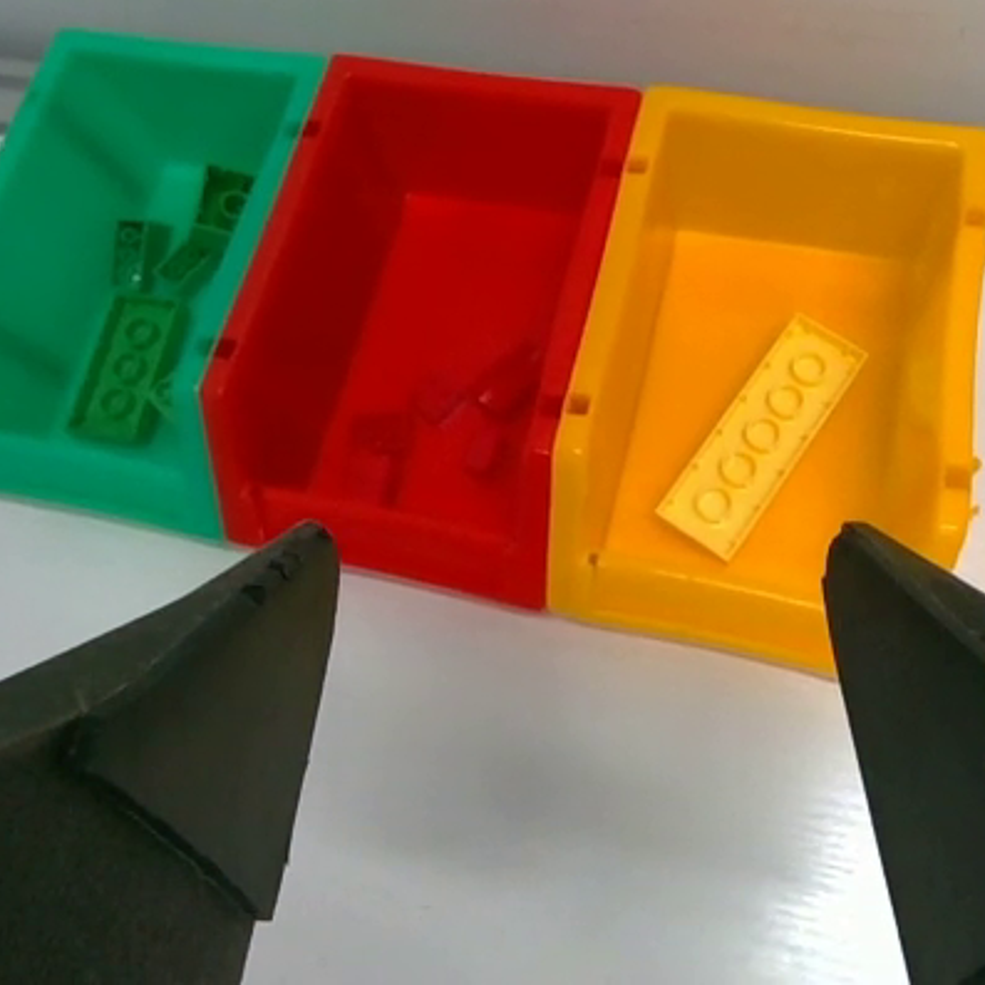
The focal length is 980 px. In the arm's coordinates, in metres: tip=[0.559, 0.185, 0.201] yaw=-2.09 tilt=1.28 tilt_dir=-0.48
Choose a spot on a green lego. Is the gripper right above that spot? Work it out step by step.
Green lego: at (115, 413)
Spot straight below the gripper: (664, 714)
Offset right in the picture ≈ -0.219 m
Offset up in the picture ≈ 0.120 m
Picture right, in the arm's axes = (cos(yaw), sin(yaw)) = (cos(-2.09), sin(-2.09)) = (-0.496, -0.868)
Picture up, in the arm's axes = (-sin(yaw), cos(yaw)) = (0.868, -0.496)
Move = offset right × picture right + offset up × picture up = -0.219 × (-0.496, -0.868) + 0.120 × (0.868, -0.496) = (0.213, 0.131) m
Target = tip + move = (0.559, 0.185) + (0.213, 0.131) = (0.772, 0.316) m
Length of the move = √(0.213² + 0.131²) = 0.250 m
Lined up (within 0.02 m)? 0.250 ≥ 0.02, so no
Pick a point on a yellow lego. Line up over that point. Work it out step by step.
Yellow lego: at (787, 400)
Spot straight below the gripper: (664, 714)
Offset right in the picture ≈ 0.051 m
Offset up in the picture ≈ 0.109 m
Picture right, in the arm's axes = (cos(yaw), sin(yaw)) = (cos(-2.09), sin(-2.09)) = (-0.496, -0.868)
Picture up, in the arm's axes = (-sin(yaw), cos(yaw)) = (0.868, -0.496)
Move = offset right × picture right + offset up × picture up = 0.051 × (-0.496, -0.868) + 0.109 × (0.868, -0.496) = (0.069, -0.098) m
Target = tip + move = (0.559, 0.185) + (0.069, -0.098) = (0.628, 0.087) m
Length of the move = √(0.069² + (-0.098)²) = 0.120 m
Lined up already (within 0.02 m)? 0.120 ≥ 0.02, so no
